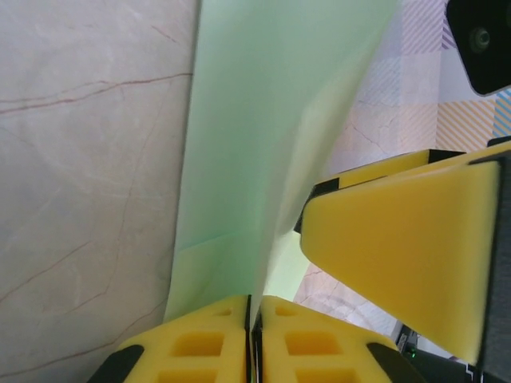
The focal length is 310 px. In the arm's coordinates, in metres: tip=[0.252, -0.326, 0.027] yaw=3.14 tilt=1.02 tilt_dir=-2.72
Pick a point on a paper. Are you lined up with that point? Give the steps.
Paper: pixel (264, 120)
Where the gripper would land if lowered vertically: (225, 302)
Error right in the picture ≈ 0.012 m
Error up in the picture ≈ 0.057 m
Picture right, in the arm's axes = (cos(yaw), sin(yaw)) = (cos(3.14), sin(3.14)) = (-1.000, 0.002)
Picture up, in the arm's axes = (-sin(yaw), cos(yaw)) = (-0.002, -1.000)
Move = error right · picture right + error up · picture up = 0.012 · (-1.000, 0.002) + 0.057 · (-0.002, -1.000) = (-0.012, -0.057) m
Goal = tip + move = (0.252, -0.326) + (-0.012, -0.057) = (0.240, -0.383) m
Distance to move = √((-0.012)² + (-0.057)²) = 0.058 m
Lined up (within 0.02 m)? 0.058 ≥ 0.02, so no
